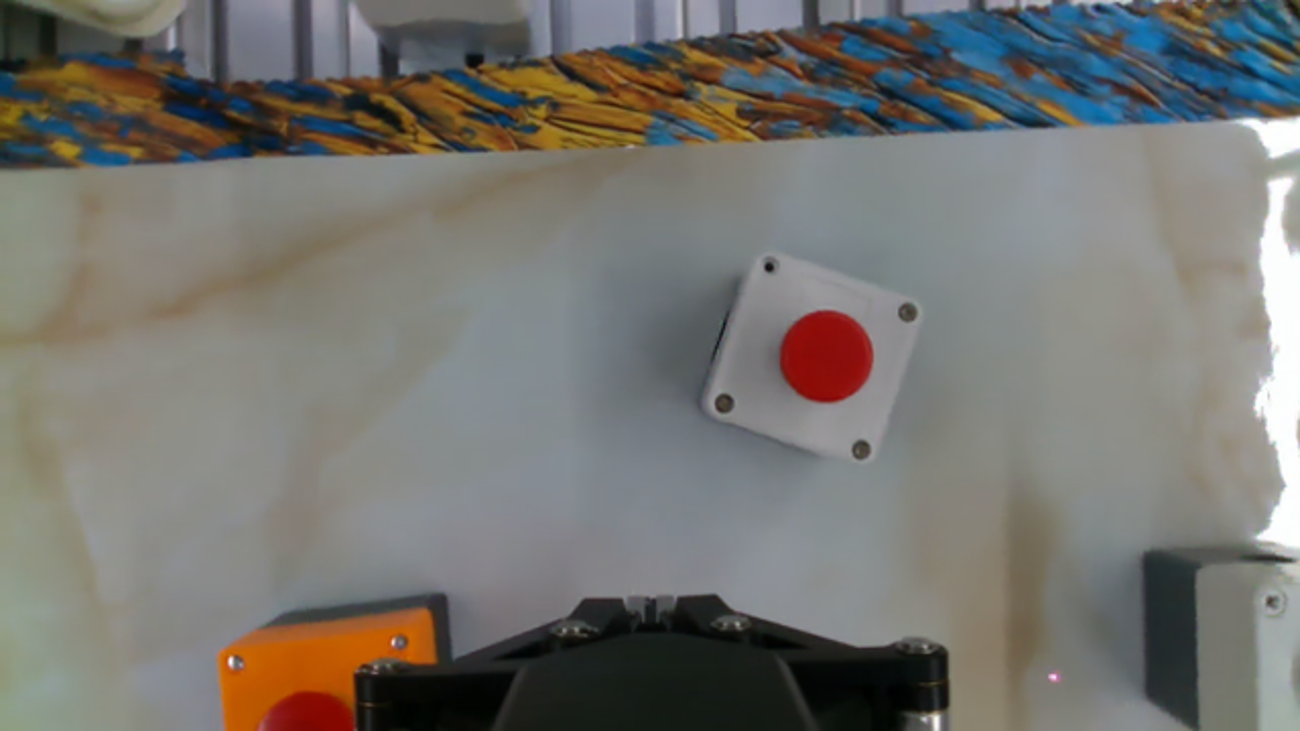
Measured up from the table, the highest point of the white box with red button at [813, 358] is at 3.7 in.
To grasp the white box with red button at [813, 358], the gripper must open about 2.9 in.
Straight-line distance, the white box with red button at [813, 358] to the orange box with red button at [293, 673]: 9.4 in.
